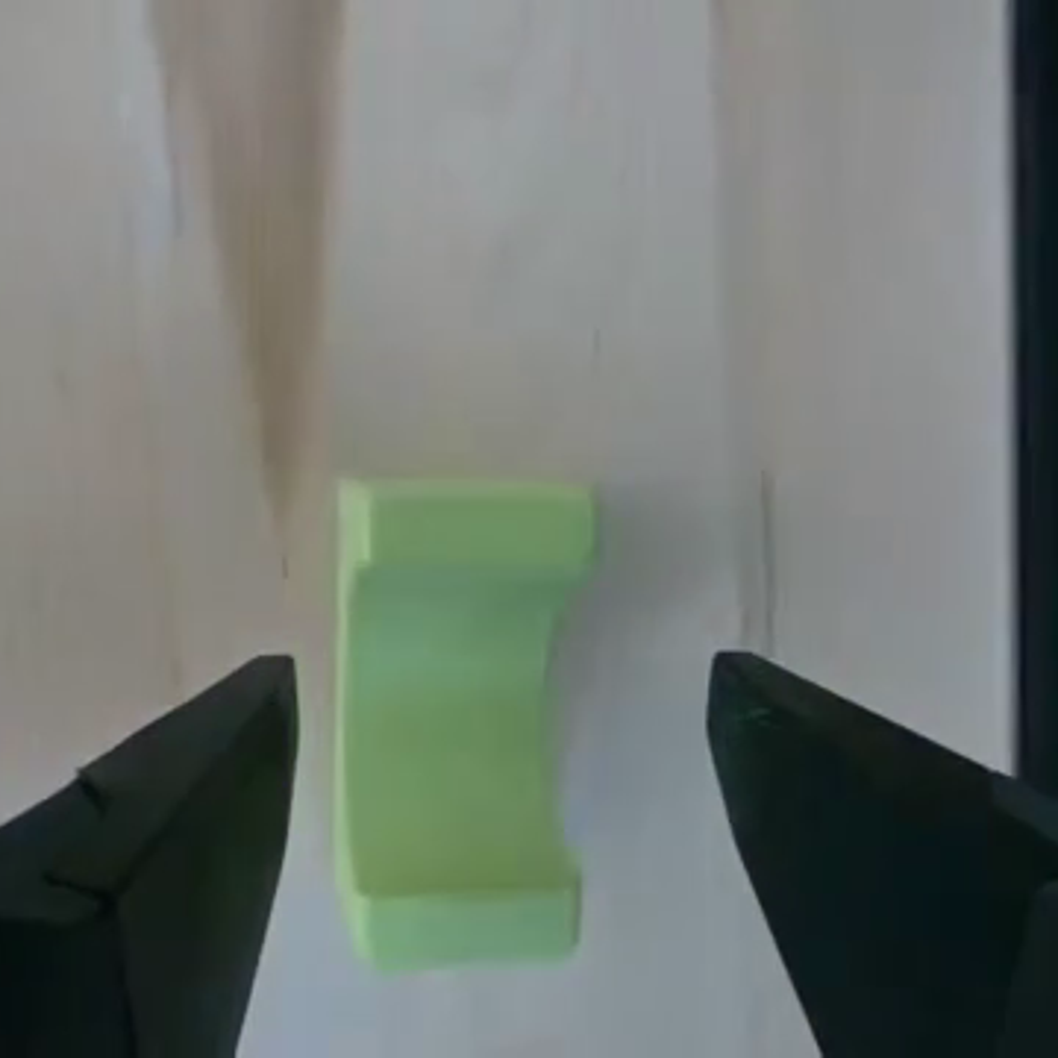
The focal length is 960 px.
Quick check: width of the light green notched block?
Close to 3.1cm.

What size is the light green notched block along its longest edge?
6.5cm end to end.

